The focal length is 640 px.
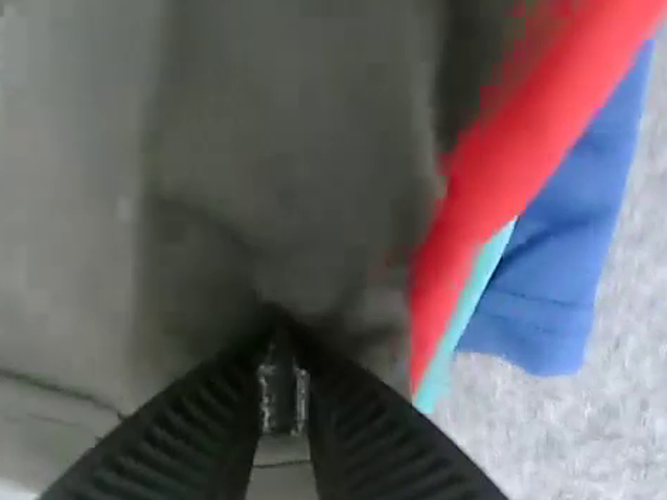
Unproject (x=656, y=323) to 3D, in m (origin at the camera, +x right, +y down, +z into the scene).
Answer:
(0.100, 0.023, 0.199)

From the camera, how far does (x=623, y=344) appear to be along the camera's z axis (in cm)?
20.3

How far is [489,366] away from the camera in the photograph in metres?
0.208

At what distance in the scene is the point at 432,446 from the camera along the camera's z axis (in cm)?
9.7

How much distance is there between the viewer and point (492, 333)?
5.93 inches

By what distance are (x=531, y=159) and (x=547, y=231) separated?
21mm

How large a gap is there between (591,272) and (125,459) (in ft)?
0.345

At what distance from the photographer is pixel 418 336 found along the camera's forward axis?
0.147 meters

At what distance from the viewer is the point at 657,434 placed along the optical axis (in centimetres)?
21.7

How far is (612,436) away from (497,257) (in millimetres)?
112

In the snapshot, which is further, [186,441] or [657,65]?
[657,65]

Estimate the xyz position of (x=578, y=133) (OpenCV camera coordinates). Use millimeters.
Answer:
(51, -24, 133)

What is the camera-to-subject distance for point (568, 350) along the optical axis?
146 mm

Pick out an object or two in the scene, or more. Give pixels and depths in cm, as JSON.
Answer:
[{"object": "blue shirt", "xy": [562, 259], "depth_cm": 14.3}]

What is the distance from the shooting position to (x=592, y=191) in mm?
140

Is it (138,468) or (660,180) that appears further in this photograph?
(660,180)

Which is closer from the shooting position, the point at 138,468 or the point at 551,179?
the point at 138,468
